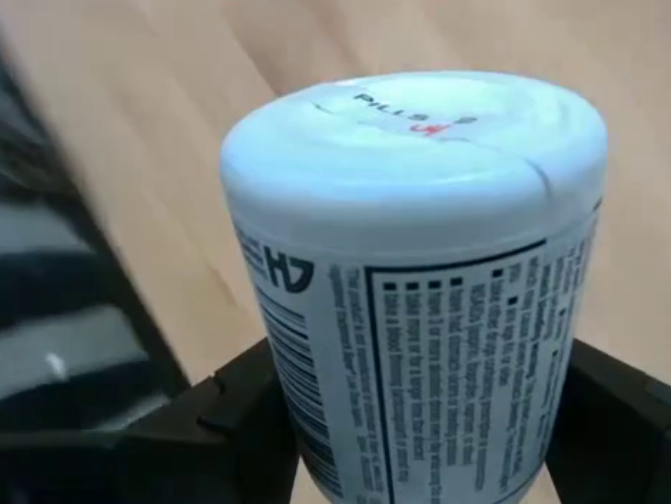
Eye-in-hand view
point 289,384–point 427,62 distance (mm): 214
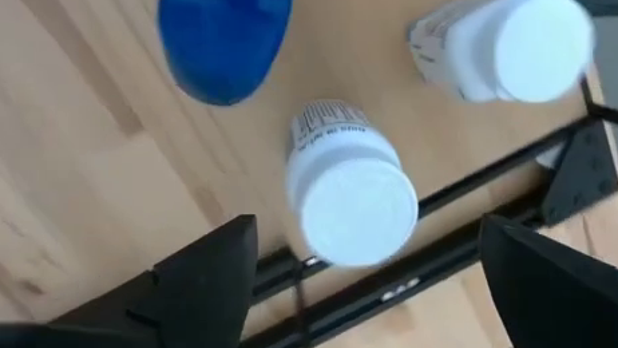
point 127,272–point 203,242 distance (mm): 249
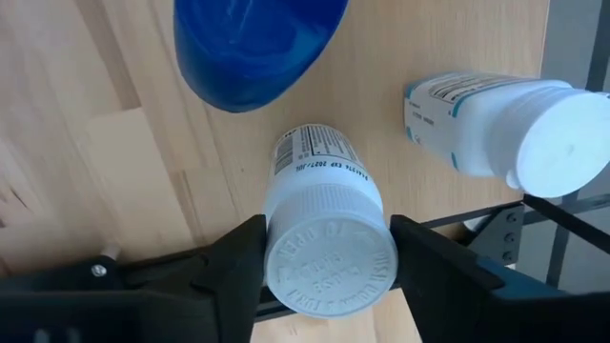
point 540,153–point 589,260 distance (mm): 2071
